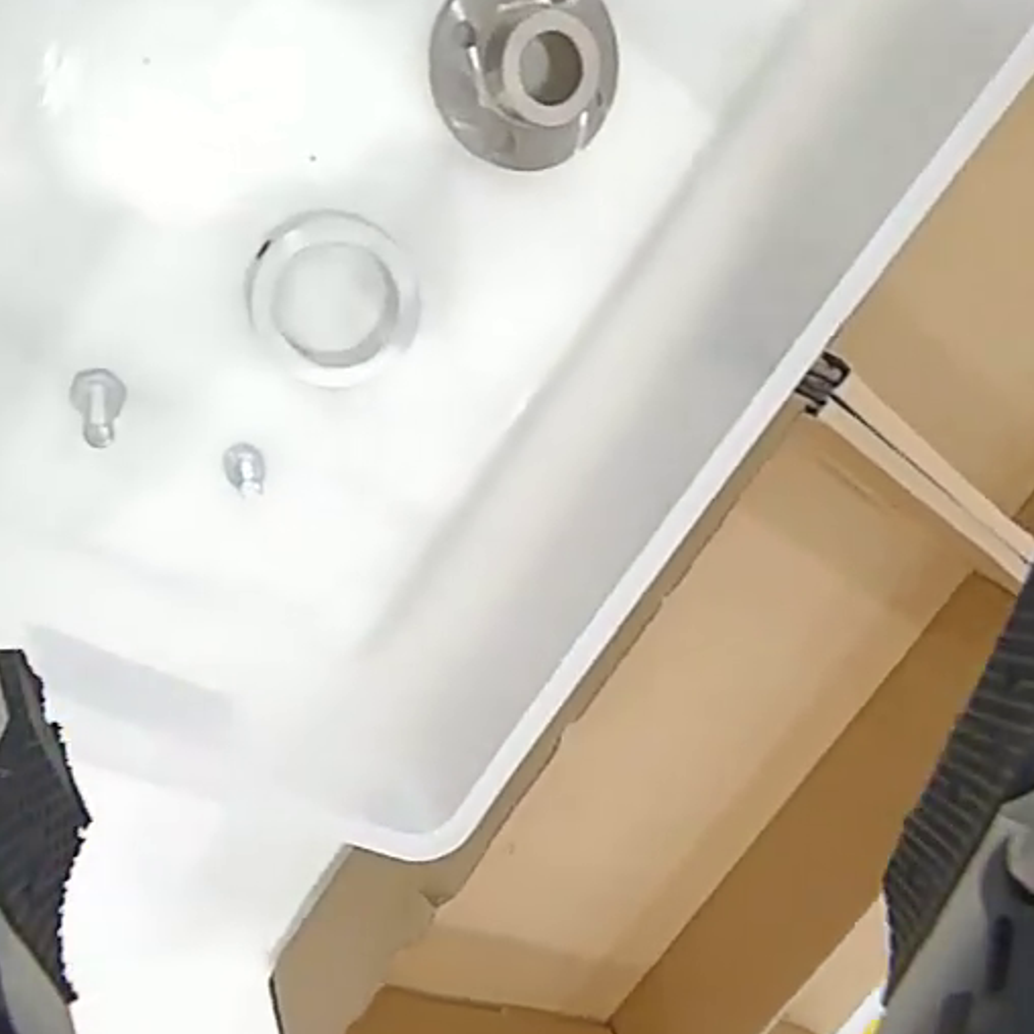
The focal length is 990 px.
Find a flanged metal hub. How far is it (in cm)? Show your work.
Position in the image: (524, 64)
Edge pixels: (430, 63), (617, 63)
Span in the image = 617 - 430 = 187 px
True span: about 5.2 cm
Depth = focal length * true span / span in the image = 990 * 5.2 / 187 = 27.5 cm
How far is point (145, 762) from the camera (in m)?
0.248
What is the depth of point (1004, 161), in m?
0.355
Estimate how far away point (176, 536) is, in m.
0.316
